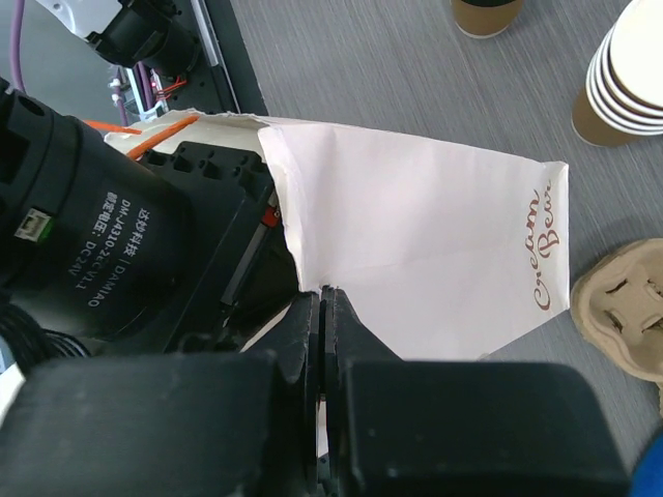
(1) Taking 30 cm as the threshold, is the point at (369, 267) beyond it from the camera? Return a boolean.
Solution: false
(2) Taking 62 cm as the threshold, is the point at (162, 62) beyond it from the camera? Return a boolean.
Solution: false
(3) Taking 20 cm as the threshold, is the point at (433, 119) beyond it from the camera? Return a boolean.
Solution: true
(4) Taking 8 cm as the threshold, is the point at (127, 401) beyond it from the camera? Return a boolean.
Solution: false
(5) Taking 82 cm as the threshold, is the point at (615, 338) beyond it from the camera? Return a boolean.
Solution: false
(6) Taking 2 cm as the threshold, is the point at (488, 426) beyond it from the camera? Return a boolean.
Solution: true
